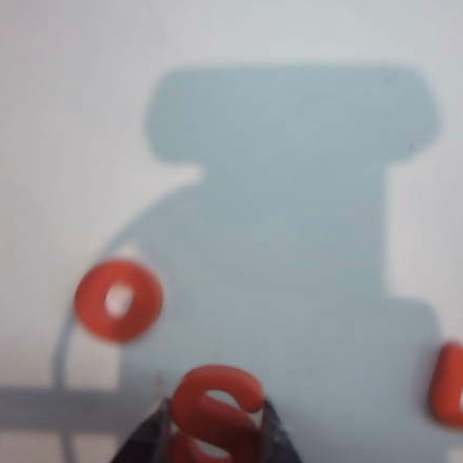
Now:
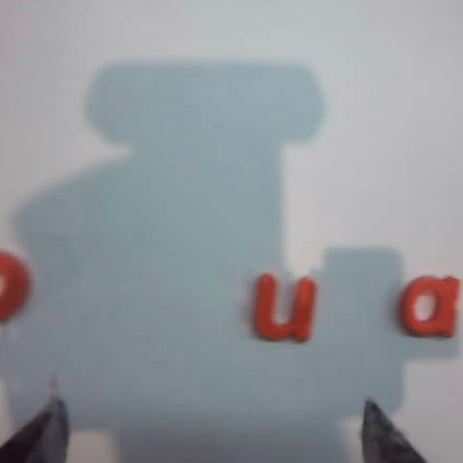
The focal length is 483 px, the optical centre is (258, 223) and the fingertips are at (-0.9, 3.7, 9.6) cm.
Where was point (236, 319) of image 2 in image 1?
[409, 393]
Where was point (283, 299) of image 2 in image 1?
out of view
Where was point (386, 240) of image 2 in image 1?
out of view
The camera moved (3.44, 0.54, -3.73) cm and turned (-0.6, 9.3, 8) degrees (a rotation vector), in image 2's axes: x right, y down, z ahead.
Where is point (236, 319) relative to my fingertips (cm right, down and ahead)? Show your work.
In image 1: (409, 393)
Lens distortion: small
Corrected for the turn = (409, 393) rotated by (0.6, -9.3, -8) degrees = (347, 364)
Parallax in x = 347 − 236 = 111 px
Pixels from centre = 347 − 258 = 89 px
Depth = (focal length × move right − pixels from centre × move ahead) / parallax = (483 × 3.44 − 89 × (-3.73)) / 111 = (1661.52 − (-331.97)) / 111 = 1993.49 / 111 = 18.0 cm
Right of the camera = (x − centre x) × depth / focal length = (236 − 258) × 18.0 / 483 = -0.8 cm
Down from the camera = (y − centre y) × depth / focal length = (319 − 223) × 18.0 / 483 = 3.6 cm
Offset = (right, down, depth) − fingertips = (-0.8, 3.6, 18.0) − (-0.9, 3.7, 9.6) = (0.1, -0.1, 8.4) cm
Would closing now pinch that exact spot? no
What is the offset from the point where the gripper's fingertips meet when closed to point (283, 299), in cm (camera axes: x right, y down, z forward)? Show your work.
In image 1: out of view, so can't triangulate
Depth by eye ≈ 18.3 cm
Right of the camera = (x − centre x) × depth / focal length = (283 − 258) × 18.3 / 483 = 0.9 cm
Down from the camera = (y − centre y) × depth / focal length = (299 − 223) × 18.3 / 483 = 2.9 cm
Offset = (right, down, depth) − fingertips = (0.9, 2.9, 18.3) − (-0.9, 3.7, 9.6) = (1.8, -0.8, 8.7) cm
Would closing now pinch that exact spot? no
